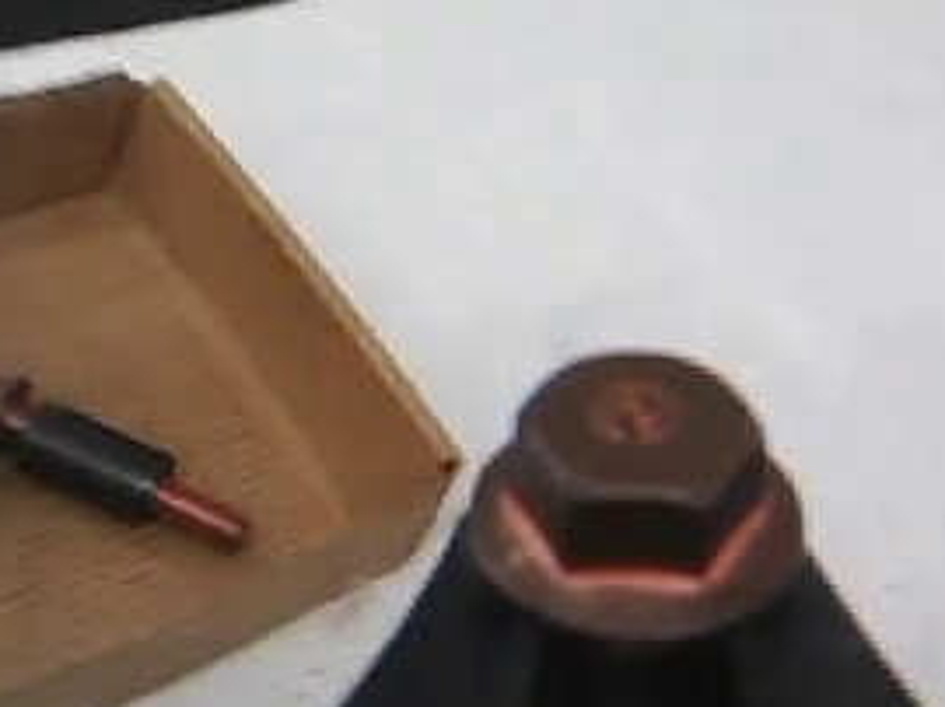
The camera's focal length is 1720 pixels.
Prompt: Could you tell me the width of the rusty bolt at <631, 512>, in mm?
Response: 18 mm.

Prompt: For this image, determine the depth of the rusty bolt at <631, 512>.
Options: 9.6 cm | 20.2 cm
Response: 9.6 cm

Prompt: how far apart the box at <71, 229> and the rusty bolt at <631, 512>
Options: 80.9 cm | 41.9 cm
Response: 41.9 cm

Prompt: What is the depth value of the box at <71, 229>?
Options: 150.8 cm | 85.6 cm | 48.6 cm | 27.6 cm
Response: 48.6 cm

